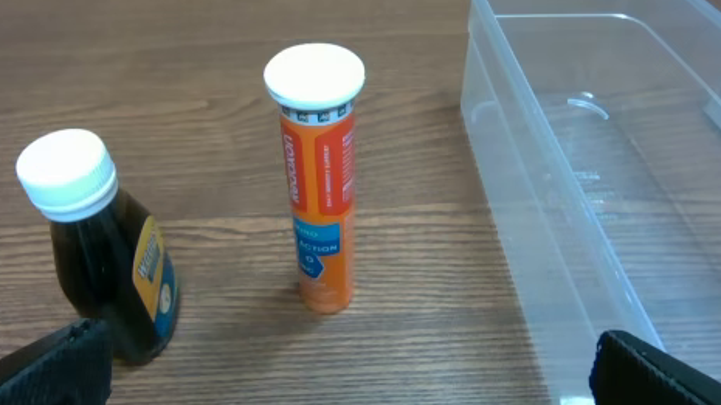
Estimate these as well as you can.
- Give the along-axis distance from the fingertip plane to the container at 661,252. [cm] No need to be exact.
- The along-axis distance from the fingertips to the container at 661,252 works out to 16 cm.
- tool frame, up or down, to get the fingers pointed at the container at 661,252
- In the gripper's own frame, pointing straight at the container at 661,252 requires the gripper to move down.
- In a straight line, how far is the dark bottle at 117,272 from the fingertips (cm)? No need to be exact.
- From the fingertips, the distance to the dark bottle at 117,272 comes to 14 cm.
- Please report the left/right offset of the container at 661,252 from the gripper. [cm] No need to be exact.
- With respect to the gripper tips, the lateral displacement of the container at 661,252 is 17 cm right.
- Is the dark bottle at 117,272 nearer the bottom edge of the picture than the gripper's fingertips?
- No.
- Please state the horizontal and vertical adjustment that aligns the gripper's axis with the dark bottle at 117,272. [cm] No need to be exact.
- To center the dark bottle at 117,272 on the tool axis, the gripper moves 9 cm left and 5 cm down.
